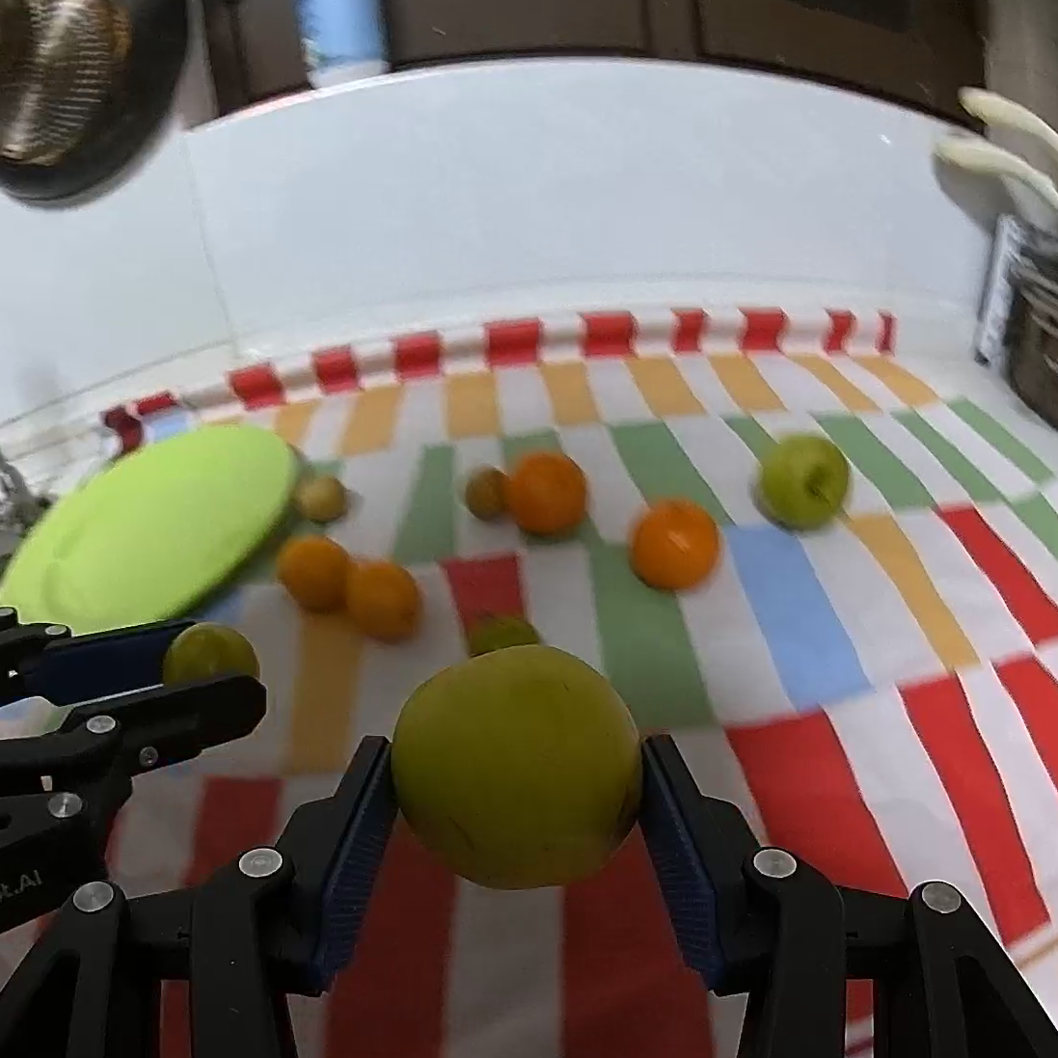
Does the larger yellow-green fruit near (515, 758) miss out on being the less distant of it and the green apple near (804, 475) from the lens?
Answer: no
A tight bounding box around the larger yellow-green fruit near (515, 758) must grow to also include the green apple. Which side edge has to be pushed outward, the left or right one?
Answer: right
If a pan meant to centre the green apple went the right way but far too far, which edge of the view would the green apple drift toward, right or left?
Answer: left
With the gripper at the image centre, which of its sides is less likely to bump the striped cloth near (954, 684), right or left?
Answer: left
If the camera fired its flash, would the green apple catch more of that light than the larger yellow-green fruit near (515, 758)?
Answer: no
